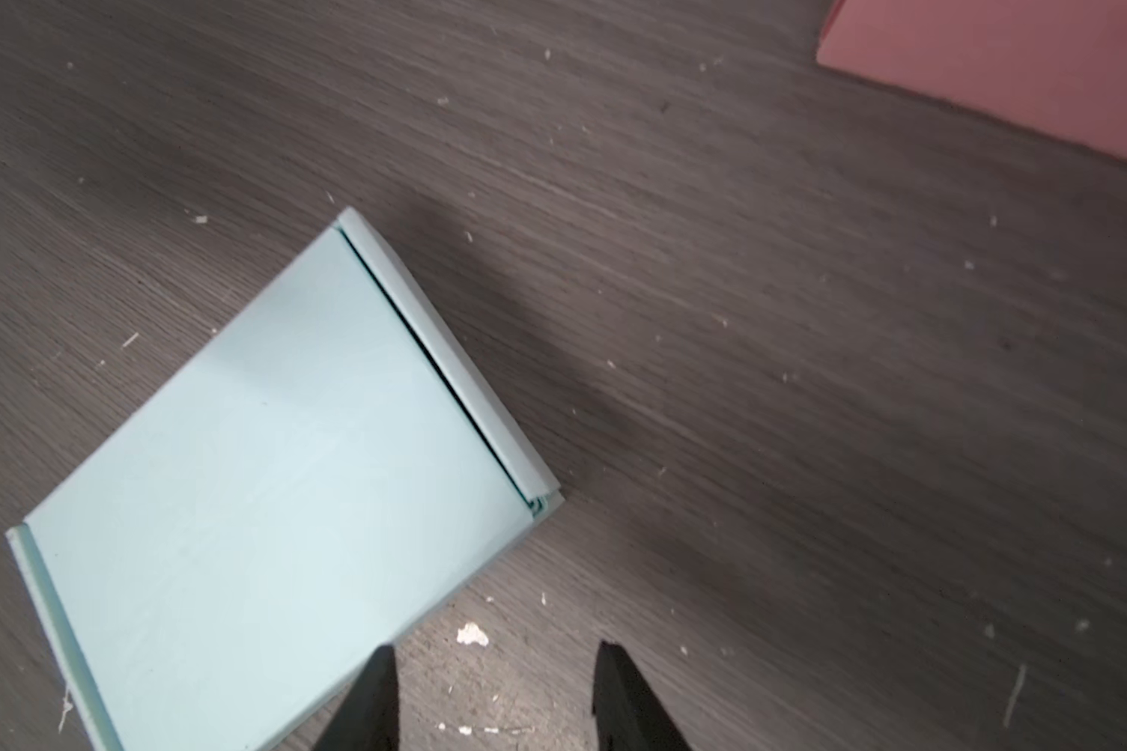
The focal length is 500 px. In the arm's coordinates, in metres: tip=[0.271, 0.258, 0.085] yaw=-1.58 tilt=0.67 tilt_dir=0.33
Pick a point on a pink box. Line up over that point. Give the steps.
Pink box: pixel (1083, 32)
Where the gripper would land: (564, 584)
Gap right in the image ≈ 0.132 m
Gap up in the image ≈ 0.134 m
Image right, in the arm's axes = (cos(yaw), sin(yaw)) = (cos(-1.58), sin(-1.58)) = (-0.009, -1.000)
Image up, in the arm's axes = (-sin(yaw), cos(yaw)) = (1.000, -0.009)
Move = gap right × image right + gap up × image up = 0.132 × (-0.009, -1.000) + 0.134 × (1.000, -0.009) = (0.133, -0.133) m
Target = tip + move = (0.271, 0.258) + (0.133, -0.133) = (0.404, 0.125) m
Length of the move = √(0.133² + (-0.133)²) = 0.188 m
Lined up before moving (within 0.02 m)? 0.188 ≥ 0.02, so no
